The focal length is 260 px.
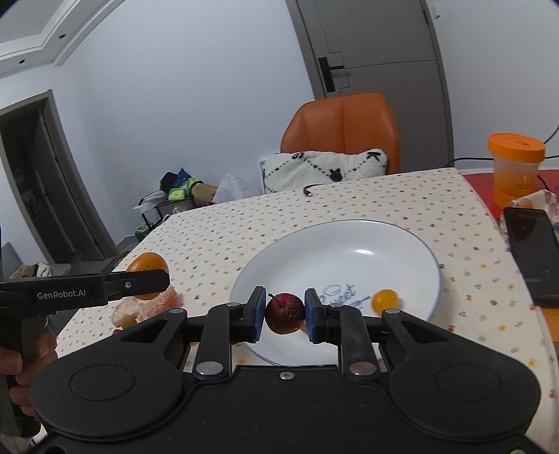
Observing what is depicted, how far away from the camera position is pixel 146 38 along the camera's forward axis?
1413 millimetres

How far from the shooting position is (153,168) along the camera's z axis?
2041 mm

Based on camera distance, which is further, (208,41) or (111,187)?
(111,187)

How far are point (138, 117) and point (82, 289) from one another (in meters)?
2.26

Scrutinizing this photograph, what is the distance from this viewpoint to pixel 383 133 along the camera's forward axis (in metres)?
0.76

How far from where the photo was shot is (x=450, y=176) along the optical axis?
0.43m

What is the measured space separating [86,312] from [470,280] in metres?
0.60

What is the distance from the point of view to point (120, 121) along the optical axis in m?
1.84

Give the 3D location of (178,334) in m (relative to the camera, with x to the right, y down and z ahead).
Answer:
(-0.036, 0.034, 0.076)

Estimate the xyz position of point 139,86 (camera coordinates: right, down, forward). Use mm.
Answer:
(-1208, -1187, 1647)

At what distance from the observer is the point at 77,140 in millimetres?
1952

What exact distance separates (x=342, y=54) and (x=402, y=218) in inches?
57.31

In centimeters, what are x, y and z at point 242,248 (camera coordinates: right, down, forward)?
(-7.2, 2.7, 41.6)

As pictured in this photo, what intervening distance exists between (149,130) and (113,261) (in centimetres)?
146.6

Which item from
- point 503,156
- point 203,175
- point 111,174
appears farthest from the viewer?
point 111,174

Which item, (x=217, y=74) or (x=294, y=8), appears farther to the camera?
(x=217, y=74)

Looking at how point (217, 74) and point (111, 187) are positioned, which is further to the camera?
point (111, 187)

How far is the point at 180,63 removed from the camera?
4.984 feet

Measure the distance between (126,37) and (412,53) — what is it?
7.177 feet

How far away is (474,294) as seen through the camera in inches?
8.15

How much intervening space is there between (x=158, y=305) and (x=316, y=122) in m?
0.87

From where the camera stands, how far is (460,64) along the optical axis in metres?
0.96

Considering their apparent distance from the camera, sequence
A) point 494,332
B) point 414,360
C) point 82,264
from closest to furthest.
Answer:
point 414,360 < point 494,332 < point 82,264
